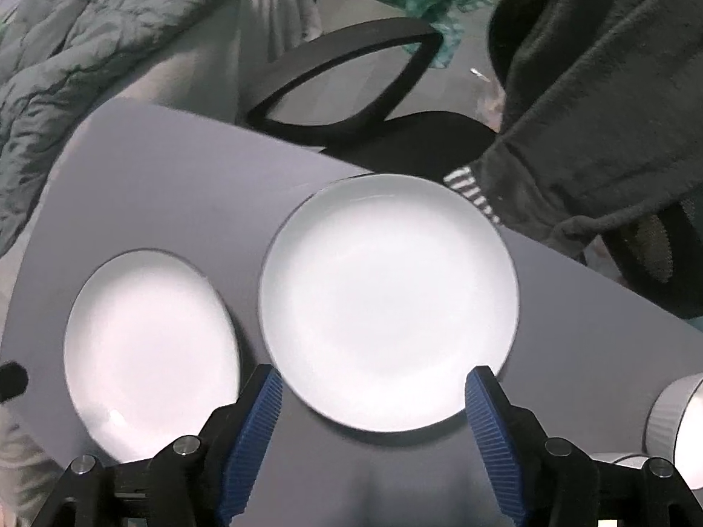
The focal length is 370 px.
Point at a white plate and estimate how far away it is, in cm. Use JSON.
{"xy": [388, 288], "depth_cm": 26.0}
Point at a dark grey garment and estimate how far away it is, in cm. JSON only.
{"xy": [656, 59], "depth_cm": 23.8}
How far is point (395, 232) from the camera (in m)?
0.26
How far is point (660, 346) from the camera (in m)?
0.27
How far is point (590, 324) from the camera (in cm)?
27.0
